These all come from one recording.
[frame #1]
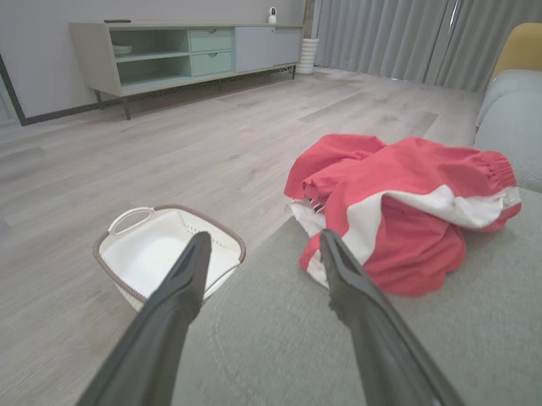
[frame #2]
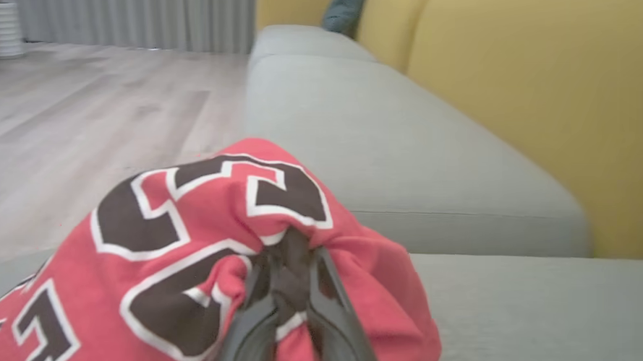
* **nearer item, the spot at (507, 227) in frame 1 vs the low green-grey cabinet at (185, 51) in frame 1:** the spot at (507, 227) in frame 1
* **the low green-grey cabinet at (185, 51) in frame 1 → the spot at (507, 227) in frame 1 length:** 206 centimetres
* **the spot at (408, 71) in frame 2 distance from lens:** 147 centimetres
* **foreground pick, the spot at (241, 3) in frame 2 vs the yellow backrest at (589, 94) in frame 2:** the yellow backrest at (589, 94) in frame 2
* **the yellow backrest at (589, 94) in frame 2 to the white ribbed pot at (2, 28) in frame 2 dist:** 333 centimetres
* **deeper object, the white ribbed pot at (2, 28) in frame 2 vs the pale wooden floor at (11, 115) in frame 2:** the white ribbed pot
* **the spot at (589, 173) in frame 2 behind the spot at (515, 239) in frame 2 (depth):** 11 centimetres
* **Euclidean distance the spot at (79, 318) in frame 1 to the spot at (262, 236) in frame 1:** 51 centimetres
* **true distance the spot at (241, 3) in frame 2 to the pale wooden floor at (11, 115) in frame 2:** 226 centimetres
